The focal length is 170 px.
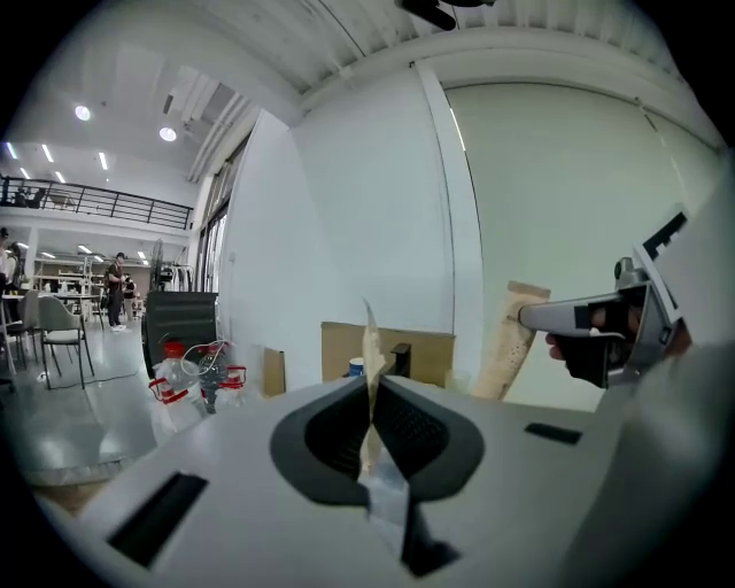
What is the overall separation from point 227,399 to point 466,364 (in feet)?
3.445

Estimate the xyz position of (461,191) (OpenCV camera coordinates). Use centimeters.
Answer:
(34.2, -38.1, 54.2)

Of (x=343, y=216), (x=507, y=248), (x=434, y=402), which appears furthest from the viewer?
(x=343, y=216)

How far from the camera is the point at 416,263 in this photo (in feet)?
2.108

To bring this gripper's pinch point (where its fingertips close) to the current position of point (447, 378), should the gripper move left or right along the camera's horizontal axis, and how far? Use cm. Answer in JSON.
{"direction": "right", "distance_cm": 25.1}

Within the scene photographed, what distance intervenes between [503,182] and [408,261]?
1.673 ft

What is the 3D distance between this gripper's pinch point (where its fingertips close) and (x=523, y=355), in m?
0.168

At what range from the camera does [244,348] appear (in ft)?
3.410

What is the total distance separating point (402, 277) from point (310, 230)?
0.606 m

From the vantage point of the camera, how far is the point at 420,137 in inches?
24.19

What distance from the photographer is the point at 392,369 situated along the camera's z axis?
0.536m

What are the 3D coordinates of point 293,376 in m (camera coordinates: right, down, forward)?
(-0.478, 0.524, 0.986)

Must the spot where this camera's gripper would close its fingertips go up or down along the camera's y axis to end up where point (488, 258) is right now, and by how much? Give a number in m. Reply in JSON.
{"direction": "up", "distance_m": 0.174}

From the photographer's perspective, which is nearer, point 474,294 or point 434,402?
point 434,402

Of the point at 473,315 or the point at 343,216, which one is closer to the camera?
the point at 473,315

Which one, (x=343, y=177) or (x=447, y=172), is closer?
(x=447, y=172)

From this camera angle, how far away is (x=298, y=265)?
965 mm

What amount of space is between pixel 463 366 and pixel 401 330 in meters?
0.263

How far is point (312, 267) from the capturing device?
905mm

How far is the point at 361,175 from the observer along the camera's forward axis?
2.511 feet

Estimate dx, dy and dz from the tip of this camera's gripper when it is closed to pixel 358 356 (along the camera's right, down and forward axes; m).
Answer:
(-0.051, 0.224, 0.624)

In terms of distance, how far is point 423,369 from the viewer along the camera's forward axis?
585mm

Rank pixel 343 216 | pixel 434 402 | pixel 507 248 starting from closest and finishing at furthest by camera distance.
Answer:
pixel 434 402 < pixel 507 248 < pixel 343 216

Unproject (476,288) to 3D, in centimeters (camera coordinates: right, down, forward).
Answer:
(35.9, -1.7, 52.5)

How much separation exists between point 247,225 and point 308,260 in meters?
1.010

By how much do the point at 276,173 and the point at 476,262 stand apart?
61.50 inches

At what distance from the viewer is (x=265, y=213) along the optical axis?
46.88 inches
